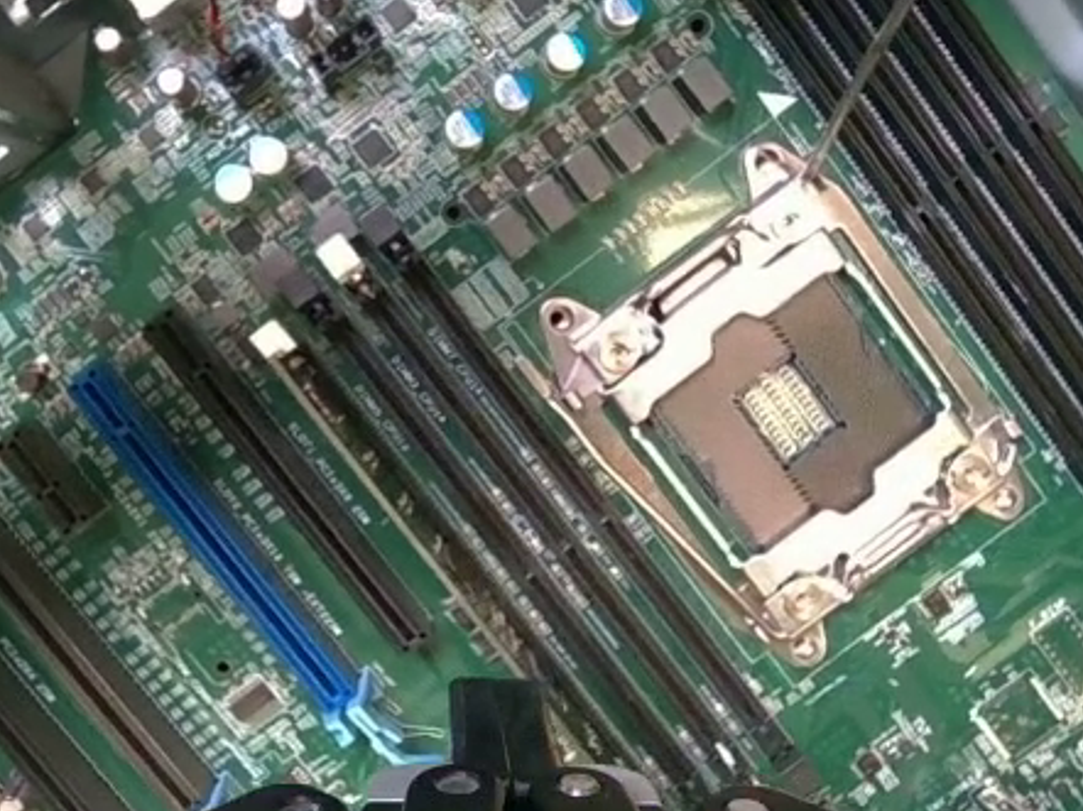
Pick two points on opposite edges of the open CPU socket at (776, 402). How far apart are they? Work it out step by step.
Physical size ≈ 8.2 cm
Edge pixels: (678, 266), (892, 562)
Apparent size = √((892 - 678)² + (562 - 266)²) = 365 px
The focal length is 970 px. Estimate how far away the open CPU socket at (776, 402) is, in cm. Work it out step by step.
Depth = focal length × physical size / apparent size = 970 × 8.2 / 365 = 21.8 cm
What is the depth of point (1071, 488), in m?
0.22
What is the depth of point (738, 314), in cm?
20.9
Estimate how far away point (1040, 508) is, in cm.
21.9
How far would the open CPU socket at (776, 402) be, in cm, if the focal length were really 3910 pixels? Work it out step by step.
Depth = focal length × physical size / apparent size = 3910 × 8.2 / 365 = 87.8 cm
